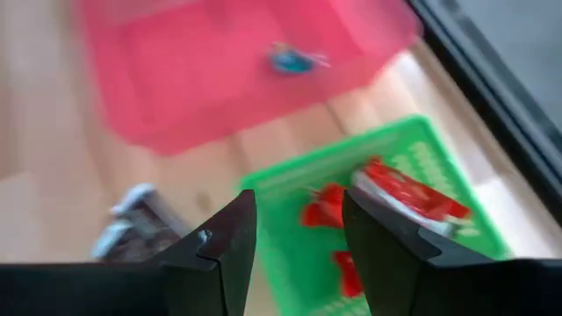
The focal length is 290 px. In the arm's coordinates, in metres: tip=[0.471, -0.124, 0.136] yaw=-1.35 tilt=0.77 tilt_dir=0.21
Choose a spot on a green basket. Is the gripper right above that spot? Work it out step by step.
Green basket: pixel (295, 246)
Spot straight below the gripper: (291, 244)
Error right in the picture ≈ 0.004 m
Error up in the picture ≈ -0.002 m
Picture right, in the arm's axes = (cos(yaw), sin(yaw)) = (cos(-1.35), sin(-1.35)) = (0.219, -0.976)
Picture up, in the arm's axes = (-sin(yaw), cos(yaw)) = (0.976, 0.219)
Move = error right · picture right + error up · picture up = 0.004 · (0.219, -0.976) + (-0.002) · (0.976, 0.219) = (-0.001, -0.004) m
Target = tip + move = (0.471, -0.124) + (-0.001, -0.004) = (0.470, -0.128) m
Length of the move = √((-0.001)² + (-0.004)²) = 0.004 m
Lined up (within 0.02 m)? 0.004 < 0.02, so yes
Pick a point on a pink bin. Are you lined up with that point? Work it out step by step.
Pink bin: pixel (191, 86)
Spot straight below the gripper: (291, 244)
Error right in the picture ≈ -0.094 m
Error up in the picture ≈ 0.145 m
Picture right, in the arm's axes = (cos(yaw), sin(yaw)) = (cos(-1.35), sin(-1.35)) = (0.219, -0.976)
Picture up, in the arm's axes = (-sin(yaw), cos(yaw)) = (0.976, 0.219)
Move = error right · picture right + error up · picture up = -0.094 · (0.219, -0.976) + 0.145 · (0.976, 0.219) = (0.121, 0.123) m
Target = tip + move = (0.471, -0.124) + (0.121, 0.123) = (0.592, -0.001) m
Length of the move = √(0.121² + 0.123²) = 0.173 m
Lined up (within 0.02 m)? 0.173 ≥ 0.02, so no
